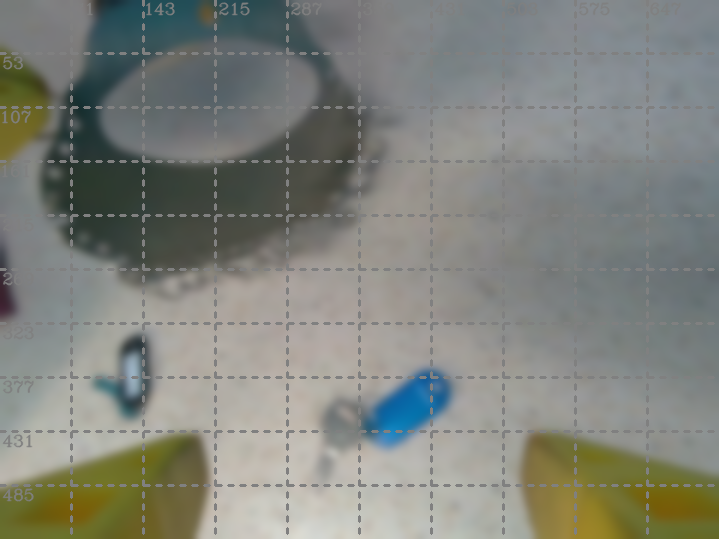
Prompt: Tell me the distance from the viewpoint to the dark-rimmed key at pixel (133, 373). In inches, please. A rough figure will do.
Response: 12

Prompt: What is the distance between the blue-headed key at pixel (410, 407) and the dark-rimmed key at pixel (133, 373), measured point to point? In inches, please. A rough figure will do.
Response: 8

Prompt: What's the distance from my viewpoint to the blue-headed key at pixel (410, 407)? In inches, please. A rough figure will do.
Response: 9

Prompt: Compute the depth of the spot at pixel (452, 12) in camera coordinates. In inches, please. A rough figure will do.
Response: 12

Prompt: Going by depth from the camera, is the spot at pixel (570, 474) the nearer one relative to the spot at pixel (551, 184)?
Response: Yes

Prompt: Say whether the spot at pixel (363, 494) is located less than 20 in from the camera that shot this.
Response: Yes

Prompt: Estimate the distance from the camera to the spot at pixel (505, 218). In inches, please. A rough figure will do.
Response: 10

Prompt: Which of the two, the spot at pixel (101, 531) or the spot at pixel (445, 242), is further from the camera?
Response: spot at pixel (445, 242)

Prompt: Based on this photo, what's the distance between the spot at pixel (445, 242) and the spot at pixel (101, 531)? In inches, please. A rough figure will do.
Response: 9

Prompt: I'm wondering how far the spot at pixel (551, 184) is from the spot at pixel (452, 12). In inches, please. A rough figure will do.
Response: 5

